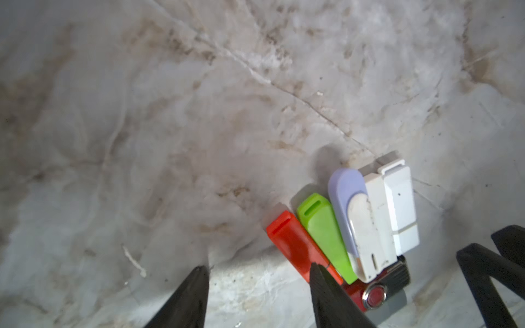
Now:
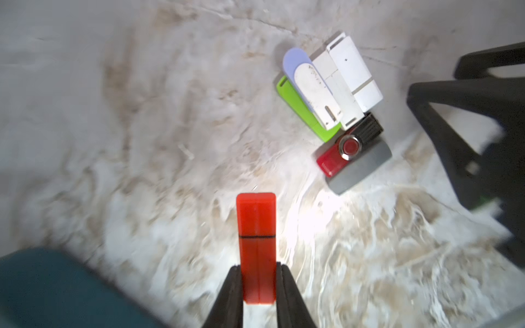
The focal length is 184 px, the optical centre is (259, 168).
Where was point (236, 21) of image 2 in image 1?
[275, 91]
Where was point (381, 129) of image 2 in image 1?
[409, 277]
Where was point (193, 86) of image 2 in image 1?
[177, 165]
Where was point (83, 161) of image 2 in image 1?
out of view
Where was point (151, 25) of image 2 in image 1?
[123, 40]
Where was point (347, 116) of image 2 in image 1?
[380, 257]
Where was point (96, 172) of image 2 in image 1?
out of view
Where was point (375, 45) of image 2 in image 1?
[424, 178]
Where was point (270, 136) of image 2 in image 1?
[278, 260]
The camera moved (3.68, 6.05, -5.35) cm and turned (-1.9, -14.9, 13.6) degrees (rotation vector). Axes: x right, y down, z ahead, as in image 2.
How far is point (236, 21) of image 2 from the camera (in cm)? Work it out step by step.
Match in image 1: (275, 91)
Lens distortion: small, but non-square pixels can throw off triangulation
Depth ≈ 13.2 cm
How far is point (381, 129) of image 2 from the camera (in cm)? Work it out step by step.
Match in image 1: (409, 277)
Lens distortion: small, but non-square pixels can throw off triangulation
Depth ≈ 14.0 cm
